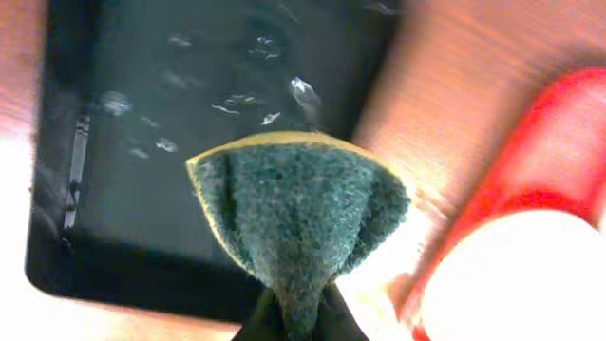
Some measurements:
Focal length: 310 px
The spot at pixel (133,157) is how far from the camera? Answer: 8.4 inches.
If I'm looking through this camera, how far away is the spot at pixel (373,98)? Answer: 8.5 inches.
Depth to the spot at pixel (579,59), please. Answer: 8.7 inches.
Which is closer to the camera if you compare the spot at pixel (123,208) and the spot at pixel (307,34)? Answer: The spot at pixel (307,34).
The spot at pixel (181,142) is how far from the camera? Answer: 8.4 inches.
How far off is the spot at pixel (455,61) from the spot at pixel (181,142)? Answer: 7.8 inches.
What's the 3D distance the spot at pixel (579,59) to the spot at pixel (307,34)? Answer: 7.8 inches.
